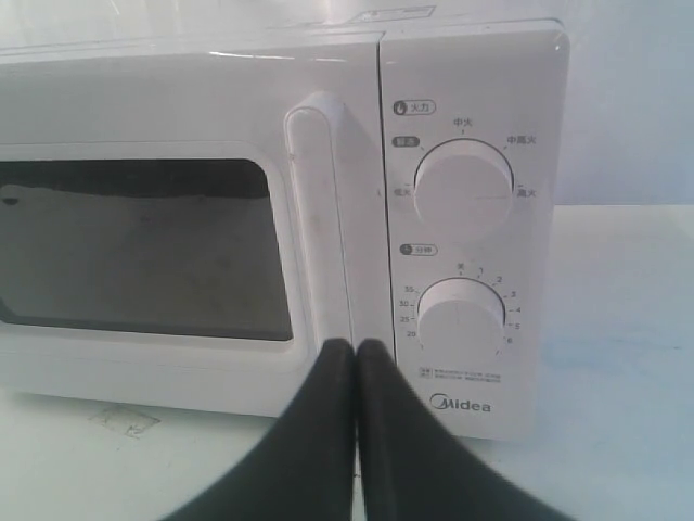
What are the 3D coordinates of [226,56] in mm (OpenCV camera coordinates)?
(-54, -82, 242)

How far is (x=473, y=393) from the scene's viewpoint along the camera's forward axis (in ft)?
1.037

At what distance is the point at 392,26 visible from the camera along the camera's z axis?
0.876ft

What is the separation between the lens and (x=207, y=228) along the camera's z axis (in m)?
0.305

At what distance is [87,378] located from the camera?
386 mm

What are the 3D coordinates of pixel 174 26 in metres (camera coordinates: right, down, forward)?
(-0.215, -0.265, 0.675)

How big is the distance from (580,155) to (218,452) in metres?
0.546

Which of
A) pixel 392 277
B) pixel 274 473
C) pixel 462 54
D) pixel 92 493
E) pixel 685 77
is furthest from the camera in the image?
pixel 685 77

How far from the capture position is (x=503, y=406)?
1.040 ft

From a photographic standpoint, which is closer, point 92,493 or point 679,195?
point 92,493

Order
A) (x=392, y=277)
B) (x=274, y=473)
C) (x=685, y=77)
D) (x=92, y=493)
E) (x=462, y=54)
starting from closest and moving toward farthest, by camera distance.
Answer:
1. (x=274, y=473)
2. (x=462, y=54)
3. (x=392, y=277)
4. (x=92, y=493)
5. (x=685, y=77)

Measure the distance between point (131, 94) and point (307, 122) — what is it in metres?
0.098

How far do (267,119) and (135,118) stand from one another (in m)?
0.068

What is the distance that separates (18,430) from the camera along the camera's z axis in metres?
0.412

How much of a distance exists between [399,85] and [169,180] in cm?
13.6

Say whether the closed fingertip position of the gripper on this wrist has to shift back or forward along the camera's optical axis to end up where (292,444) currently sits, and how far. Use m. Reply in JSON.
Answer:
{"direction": "back", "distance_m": 0.045}

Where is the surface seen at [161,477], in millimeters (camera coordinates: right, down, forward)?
(-123, 159, 360)

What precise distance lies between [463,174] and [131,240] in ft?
0.664

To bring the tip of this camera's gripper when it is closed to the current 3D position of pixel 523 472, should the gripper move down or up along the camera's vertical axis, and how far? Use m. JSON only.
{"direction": "down", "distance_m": 0.111}

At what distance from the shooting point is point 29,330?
0.379 meters

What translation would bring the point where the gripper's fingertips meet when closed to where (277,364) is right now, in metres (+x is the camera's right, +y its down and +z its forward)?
(-0.046, 0.047, 0.225)

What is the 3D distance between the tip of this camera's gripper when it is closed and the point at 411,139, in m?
0.150

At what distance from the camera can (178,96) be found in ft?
0.836

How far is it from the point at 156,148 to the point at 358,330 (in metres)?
0.147

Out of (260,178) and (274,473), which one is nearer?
(274,473)

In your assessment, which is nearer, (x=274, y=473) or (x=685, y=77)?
(x=274, y=473)

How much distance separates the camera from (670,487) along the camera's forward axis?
0.313 meters
